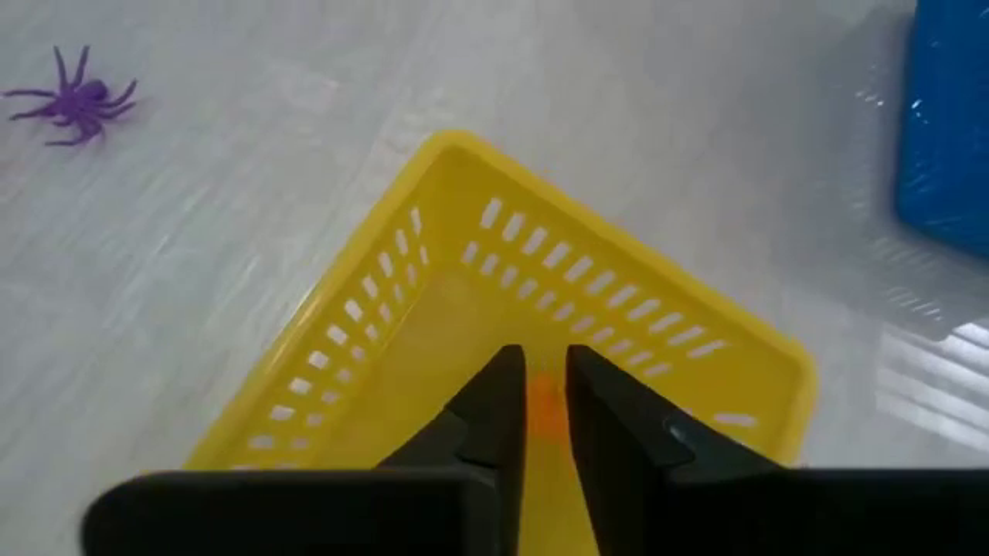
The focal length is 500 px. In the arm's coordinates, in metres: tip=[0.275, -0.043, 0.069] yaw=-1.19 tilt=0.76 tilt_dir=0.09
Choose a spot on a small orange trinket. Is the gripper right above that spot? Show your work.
Small orange trinket: pixel (544, 408)
Spot straight below the gripper: (487, 403)
Error right in the picture: about 0.018 m
Error up in the picture: about -0.002 m
Picture right, in the arm's axes = (cos(yaw), sin(yaw)) = (cos(-1.19), sin(-1.19)) = (0.372, -0.928)
Picture up, in the arm's axes = (-sin(yaw), cos(yaw)) = (0.928, 0.372)
Move = error right * picture right + error up * picture up = 0.018 * (0.372, -0.928) + (-0.002) * (0.928, 0.372) = (0.005, -0.017) m
Target = tip + move = (0.275, -0.043) + (0.005, -0.017) = (0.280, -0.060) m
Length of the move = sqrt(0.005^2 + (-0.017)^2) = 0.018 m
Lined up (within 0.02 m)? 0.018 < 0.02, so yes
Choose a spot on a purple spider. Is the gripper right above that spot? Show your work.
Purple spider: pixel (70, 105)
Spot straight below the gripper: (487, 403)
Error right in the picture: about -0.133 m
Error up in the picture: about 0.085 m
Picture right, in the arm's axes = (cos(yaw), sin(yaw)) = (cos(-1.19), sin(-1.19)) = (0.372, -0.928)
Picture up, in the arm's axes = (-sin(yaw), cos(yaw)) = (0.928, 0.372)
Move = error right * picture right + error up * picture up = -0.133 * (0.372, -0.928) + 0.085 * (0.928, 0.372) = (0.029, 0.155) m
Target = tip + move = (0.275, -0.043) + (0.029, 0.155) = (0.304, 0.112) m
Length of the move = sqrt(0.029^2 + 0.155^2) = 0.158 m
Lined up (within 0.02 m)? 0.158 >= 0.02, so no
